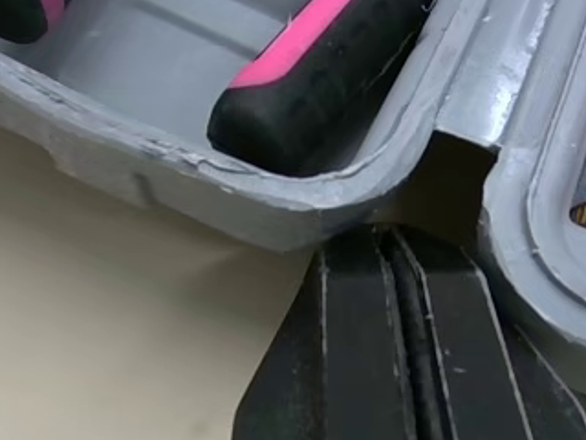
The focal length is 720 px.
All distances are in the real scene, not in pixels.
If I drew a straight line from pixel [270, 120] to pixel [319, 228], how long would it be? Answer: Roughly 1.3 centimeters.
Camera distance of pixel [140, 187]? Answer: Roughly 8.8 centimeters.
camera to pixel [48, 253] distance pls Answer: Roughly 10.1 centimeters.
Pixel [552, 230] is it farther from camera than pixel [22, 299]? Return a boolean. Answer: False
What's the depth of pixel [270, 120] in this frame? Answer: Roughly 8.1 centimeters.
